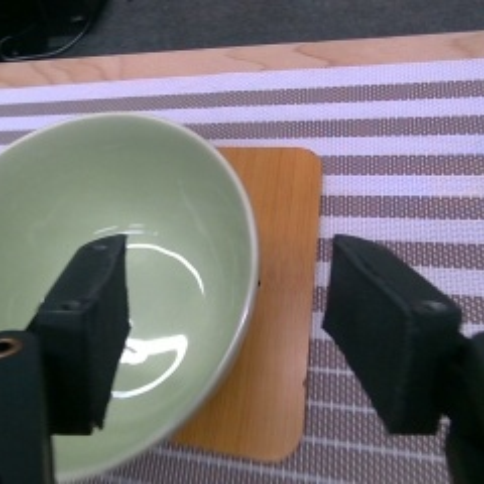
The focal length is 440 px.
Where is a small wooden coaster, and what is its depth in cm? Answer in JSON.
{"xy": [245, 424], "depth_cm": 16.4}
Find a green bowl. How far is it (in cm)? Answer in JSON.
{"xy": [111, 174], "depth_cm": 18.5}
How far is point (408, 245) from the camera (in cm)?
18.3
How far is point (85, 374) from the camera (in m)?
0.08
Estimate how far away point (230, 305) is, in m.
0.17
